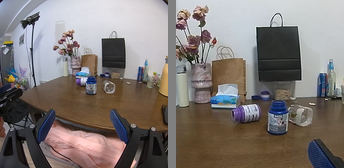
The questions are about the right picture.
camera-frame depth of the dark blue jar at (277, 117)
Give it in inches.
17.4
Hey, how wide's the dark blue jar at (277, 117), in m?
0.061
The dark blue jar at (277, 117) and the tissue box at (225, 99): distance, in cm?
38.4
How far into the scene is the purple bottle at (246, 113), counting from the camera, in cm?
54.8
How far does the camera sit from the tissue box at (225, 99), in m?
0.776
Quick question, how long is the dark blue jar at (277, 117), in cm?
10.5
